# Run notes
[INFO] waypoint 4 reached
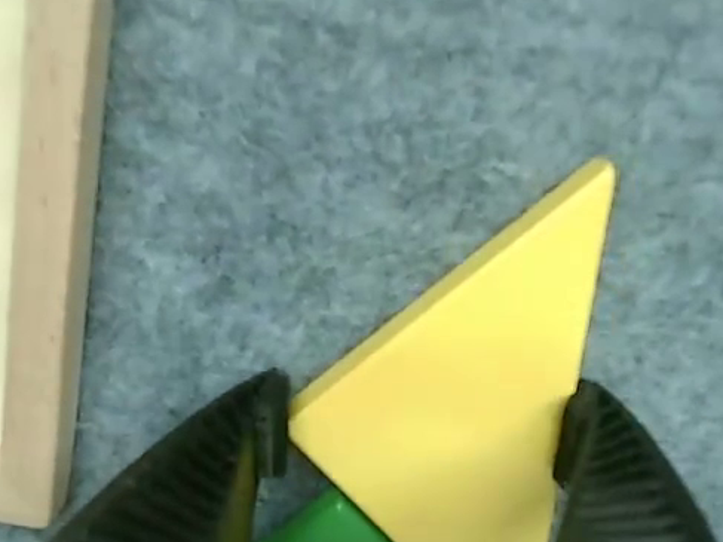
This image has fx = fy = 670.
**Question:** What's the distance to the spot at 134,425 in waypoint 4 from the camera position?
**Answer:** The spot at 134,425 in waypoint 4 sits about 0.123 m away.

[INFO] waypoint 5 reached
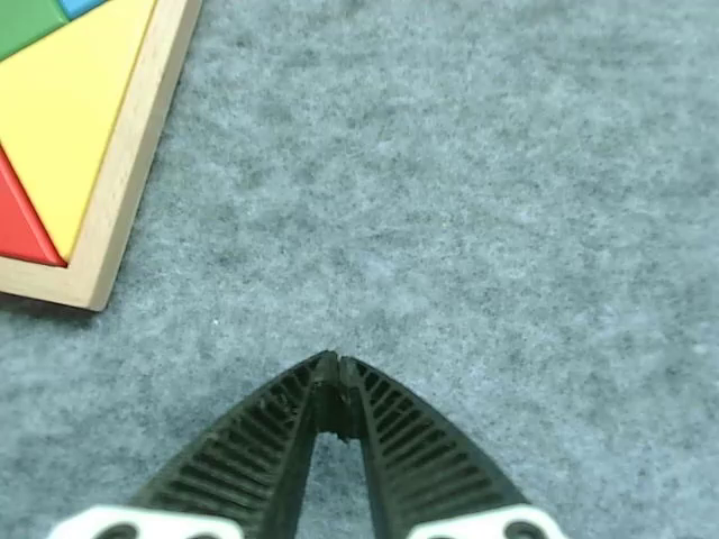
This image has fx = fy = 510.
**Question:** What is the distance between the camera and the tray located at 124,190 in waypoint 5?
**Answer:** About 0.146 m.

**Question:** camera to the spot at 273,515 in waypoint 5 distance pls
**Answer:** Close to 0.080 m.

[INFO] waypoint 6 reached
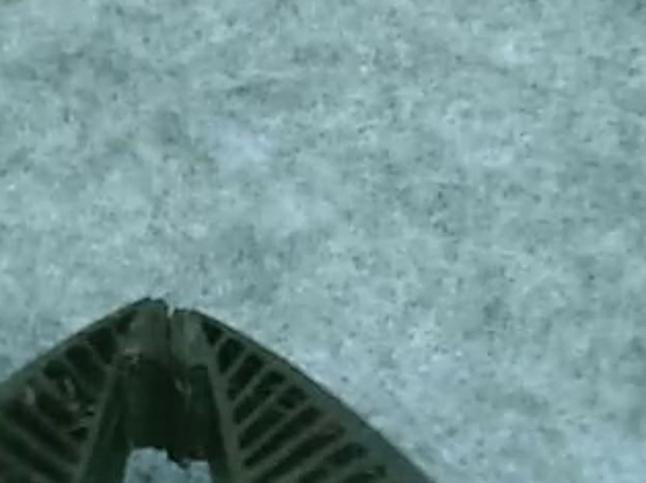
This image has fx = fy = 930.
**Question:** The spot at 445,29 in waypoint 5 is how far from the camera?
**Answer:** I'd estimate 0.162 m.

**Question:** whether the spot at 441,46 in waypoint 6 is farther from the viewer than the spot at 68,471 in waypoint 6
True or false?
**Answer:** True.

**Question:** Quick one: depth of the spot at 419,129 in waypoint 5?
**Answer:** It's 0.155 m away.

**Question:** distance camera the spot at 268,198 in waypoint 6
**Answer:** 0.144 m from the camera.

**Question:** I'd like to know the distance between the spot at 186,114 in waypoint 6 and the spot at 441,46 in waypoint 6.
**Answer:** 0.042 m

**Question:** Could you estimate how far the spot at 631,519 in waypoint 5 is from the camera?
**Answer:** 0.130 m.

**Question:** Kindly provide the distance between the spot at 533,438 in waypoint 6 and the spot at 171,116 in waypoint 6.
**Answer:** approx 0.073 m

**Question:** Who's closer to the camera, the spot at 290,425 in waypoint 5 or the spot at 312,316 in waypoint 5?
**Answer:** Should be the spot at 290,425 in waypoint 5.

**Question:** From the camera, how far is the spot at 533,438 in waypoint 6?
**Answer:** The spot at 533,438 in waypoint 6 sits about 0.143 m away.

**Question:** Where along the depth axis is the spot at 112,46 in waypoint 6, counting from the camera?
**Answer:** 0.146 m, roughly.

